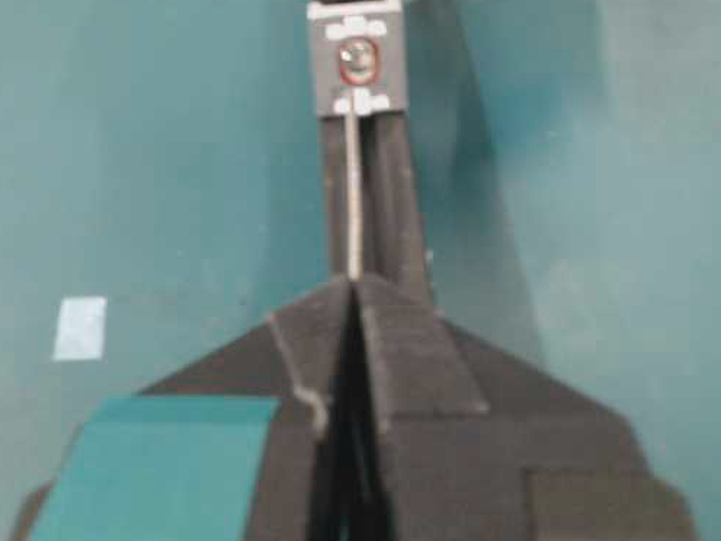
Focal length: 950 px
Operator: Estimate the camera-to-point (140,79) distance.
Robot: 28.0 cm
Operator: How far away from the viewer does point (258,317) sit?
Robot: 22.2 cm
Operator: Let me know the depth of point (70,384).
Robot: 21.1 cm
